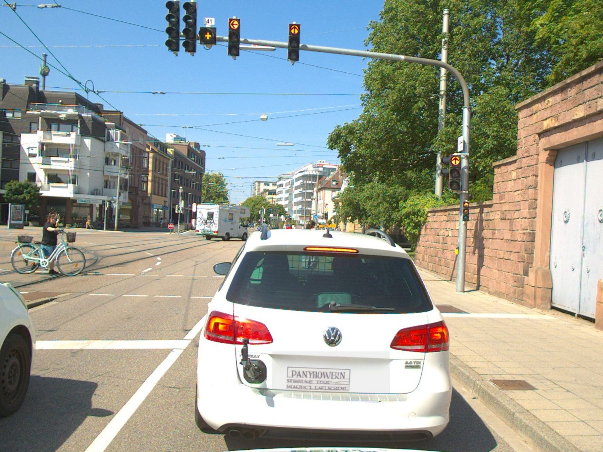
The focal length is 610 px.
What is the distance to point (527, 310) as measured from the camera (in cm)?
1111

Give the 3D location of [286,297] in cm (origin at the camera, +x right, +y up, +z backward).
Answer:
(-9, -40, -363)

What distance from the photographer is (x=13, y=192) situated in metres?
64.2

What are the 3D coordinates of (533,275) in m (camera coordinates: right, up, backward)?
(4.48, -0.92, -11.69)

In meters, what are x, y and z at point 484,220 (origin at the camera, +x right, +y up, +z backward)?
(4.55, 0.12, -15.06)

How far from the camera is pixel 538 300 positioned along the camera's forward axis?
11548 millimetres

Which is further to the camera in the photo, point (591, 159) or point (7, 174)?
point (7, 174)

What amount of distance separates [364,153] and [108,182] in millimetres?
56862

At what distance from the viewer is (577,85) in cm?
1023

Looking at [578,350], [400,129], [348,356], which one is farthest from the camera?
[400,129]

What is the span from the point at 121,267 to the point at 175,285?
582 centimetres

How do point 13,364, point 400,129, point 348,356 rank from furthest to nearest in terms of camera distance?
1. point 400,129
2. point 13,364
3. point 348,356

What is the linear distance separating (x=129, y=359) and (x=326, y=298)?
3.58 metres

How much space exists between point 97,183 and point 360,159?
173 feet

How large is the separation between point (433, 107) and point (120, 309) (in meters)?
19.5

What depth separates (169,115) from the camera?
42.1 metres

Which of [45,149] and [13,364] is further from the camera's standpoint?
[45,149]

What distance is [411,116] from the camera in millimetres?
23936

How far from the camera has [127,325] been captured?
342 inches

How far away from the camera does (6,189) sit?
64.5m

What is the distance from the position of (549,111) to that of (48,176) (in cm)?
6782

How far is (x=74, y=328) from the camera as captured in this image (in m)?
8.55

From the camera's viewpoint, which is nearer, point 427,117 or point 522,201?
point 522,201
